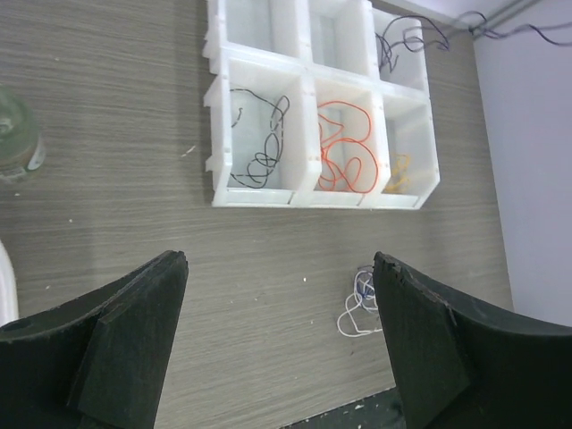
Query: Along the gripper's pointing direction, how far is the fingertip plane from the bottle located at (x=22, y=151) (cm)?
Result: 14.7 cm
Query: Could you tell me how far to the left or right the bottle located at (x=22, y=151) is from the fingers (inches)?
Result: 8.5 in left
